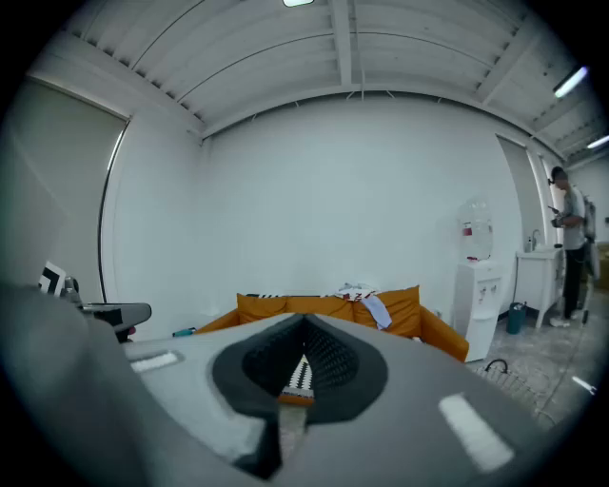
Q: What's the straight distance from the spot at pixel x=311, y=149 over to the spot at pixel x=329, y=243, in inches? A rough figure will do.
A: About 36 in.
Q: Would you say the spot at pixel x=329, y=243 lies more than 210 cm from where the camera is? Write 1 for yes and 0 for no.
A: 0
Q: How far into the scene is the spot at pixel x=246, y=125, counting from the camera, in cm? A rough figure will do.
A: About 145 cm.
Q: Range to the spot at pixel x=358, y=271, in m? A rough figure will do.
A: About 1.14 m.
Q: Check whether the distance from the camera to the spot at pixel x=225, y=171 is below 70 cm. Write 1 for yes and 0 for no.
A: 0
